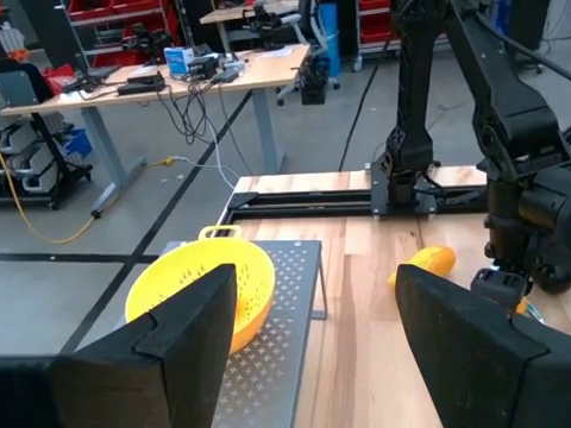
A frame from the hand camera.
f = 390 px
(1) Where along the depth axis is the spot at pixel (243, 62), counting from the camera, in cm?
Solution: I'd estimate 222.1 cm.
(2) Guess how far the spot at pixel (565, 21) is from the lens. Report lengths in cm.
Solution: The camera is 448.2 cm from the spot at pixel (565, 21).
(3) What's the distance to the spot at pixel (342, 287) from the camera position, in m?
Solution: About 0.649 m.
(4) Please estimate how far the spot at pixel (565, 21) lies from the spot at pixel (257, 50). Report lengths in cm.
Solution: About 415.4 cm.
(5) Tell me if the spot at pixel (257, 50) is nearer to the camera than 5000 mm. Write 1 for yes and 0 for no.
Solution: 1
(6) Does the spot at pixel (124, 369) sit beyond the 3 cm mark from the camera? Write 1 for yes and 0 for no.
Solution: 1
